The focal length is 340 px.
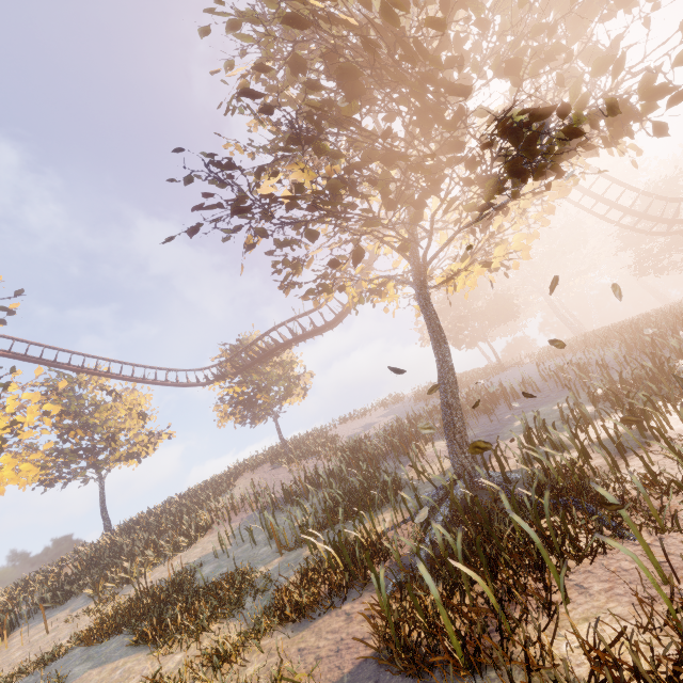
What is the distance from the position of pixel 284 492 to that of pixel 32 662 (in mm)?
8756

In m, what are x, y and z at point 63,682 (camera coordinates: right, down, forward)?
(-6.34, 7.77, 7.79)

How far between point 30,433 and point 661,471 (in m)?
25.1

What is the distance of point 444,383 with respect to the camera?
8.79 meters

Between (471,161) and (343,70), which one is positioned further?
(471,161)

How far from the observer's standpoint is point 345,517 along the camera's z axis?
1069 cm

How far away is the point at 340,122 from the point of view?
225 inches

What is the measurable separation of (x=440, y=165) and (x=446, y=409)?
5.62 meters

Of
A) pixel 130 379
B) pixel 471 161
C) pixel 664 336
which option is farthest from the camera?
pixel 130 379

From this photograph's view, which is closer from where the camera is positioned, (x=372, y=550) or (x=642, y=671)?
(x=642, y=671)

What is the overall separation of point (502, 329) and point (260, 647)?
81664 mm

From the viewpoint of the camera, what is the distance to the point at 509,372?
3166 centimetres

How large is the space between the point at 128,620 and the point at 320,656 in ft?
28.6

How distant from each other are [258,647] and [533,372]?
905 inches

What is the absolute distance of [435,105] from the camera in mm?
5199

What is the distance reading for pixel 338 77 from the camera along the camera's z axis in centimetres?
548

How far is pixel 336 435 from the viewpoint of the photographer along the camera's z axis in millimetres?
29938

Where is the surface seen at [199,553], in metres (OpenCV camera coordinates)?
(-6.05, 8.99, 14.50)

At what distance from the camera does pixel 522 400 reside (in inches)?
639

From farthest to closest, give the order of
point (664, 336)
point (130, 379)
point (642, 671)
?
point (130, 379) > point (664, 336) > point (642, 671)

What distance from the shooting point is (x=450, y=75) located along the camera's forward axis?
6.45 meters

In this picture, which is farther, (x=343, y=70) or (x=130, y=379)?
(x=130, y=379)

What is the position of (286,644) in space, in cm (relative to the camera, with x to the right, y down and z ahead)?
(-90, 493, 557)
